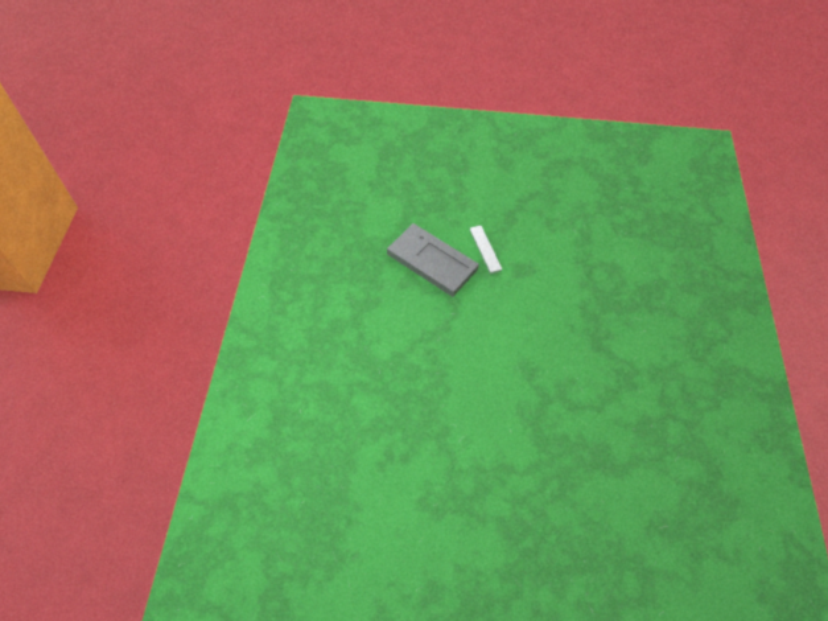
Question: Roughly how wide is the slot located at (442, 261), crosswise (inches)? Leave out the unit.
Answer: 1.4

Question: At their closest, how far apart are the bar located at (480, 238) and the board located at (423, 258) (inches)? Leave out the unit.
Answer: 0.6

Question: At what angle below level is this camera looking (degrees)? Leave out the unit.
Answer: 58

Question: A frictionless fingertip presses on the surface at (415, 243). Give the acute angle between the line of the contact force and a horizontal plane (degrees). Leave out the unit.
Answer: 88

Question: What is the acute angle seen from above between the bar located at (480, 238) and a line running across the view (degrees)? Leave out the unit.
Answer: 72

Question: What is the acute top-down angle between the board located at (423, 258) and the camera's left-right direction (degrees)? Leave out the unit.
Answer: 38

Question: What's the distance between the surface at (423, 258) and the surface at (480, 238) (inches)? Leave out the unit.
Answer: 4.3

